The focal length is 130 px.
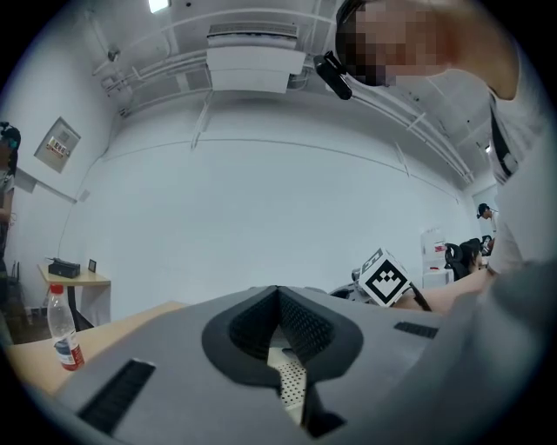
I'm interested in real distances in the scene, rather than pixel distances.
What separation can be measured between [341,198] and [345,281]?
680 millimetres

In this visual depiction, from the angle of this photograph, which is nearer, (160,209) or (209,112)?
(160,209)

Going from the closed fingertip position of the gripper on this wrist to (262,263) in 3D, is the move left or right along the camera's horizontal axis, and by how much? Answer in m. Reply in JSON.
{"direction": "left", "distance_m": 0.111}

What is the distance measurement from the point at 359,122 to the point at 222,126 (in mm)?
1924

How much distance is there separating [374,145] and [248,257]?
204.7cm

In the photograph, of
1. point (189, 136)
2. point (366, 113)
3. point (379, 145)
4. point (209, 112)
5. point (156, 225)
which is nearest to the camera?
point (156, 225)

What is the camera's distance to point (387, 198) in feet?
3.81

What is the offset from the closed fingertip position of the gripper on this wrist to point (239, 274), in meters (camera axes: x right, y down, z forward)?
(-0.258, 0.290, 0.698)

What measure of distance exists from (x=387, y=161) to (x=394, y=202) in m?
0.63

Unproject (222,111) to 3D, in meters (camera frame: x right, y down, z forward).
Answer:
(-0.673, -1.338, 1.244)

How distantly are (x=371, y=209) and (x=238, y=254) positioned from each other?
3.963 ft

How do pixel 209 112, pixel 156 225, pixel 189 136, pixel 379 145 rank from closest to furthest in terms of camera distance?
pixel 156 225
pixel 189 136
pixel 209 112
pixel 379 145

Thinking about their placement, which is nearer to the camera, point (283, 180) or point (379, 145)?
point (283, 180)

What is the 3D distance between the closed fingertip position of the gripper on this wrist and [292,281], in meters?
0.81

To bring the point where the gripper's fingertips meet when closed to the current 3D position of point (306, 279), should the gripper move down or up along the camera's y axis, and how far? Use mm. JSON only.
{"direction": "down", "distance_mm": 345}

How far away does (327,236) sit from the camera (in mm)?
957

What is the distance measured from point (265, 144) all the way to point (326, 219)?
0.88m

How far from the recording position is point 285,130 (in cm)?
122.9

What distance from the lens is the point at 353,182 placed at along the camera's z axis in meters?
1.14

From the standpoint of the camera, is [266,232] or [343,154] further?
[343,154]

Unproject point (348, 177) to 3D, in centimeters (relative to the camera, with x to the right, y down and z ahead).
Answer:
(68.2, -42.9, 114.9)

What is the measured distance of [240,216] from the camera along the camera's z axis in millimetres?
912

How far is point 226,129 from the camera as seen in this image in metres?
1.16

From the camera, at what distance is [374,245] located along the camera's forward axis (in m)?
0.99

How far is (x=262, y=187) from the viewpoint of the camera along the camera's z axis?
1.00m

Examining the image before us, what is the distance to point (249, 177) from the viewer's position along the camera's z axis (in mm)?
1007

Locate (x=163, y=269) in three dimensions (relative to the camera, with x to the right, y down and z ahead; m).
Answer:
(-0.822, 0.345, 0.734)
